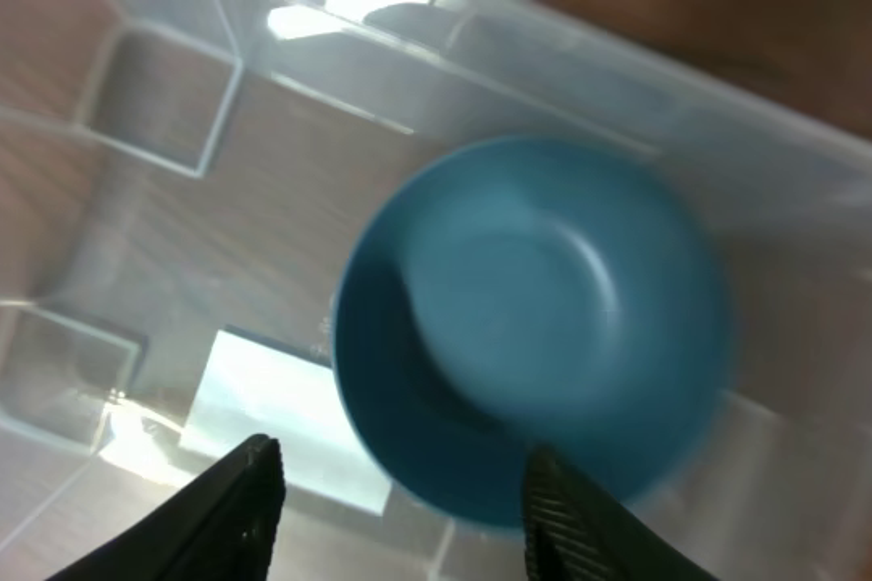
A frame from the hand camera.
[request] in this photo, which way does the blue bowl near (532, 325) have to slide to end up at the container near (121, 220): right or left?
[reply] Left.
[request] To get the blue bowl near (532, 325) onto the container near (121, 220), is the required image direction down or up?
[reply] Up.
